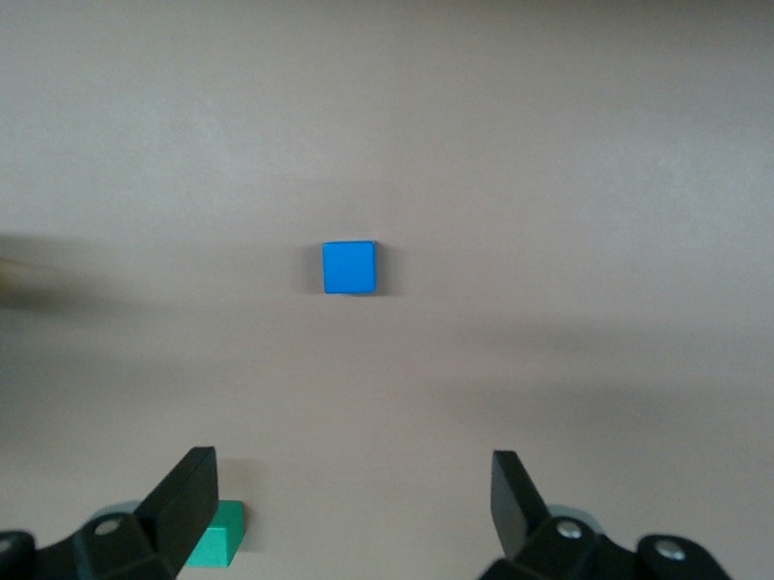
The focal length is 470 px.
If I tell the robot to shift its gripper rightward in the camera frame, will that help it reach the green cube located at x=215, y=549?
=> no
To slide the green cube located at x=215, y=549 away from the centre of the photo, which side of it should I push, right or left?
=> right
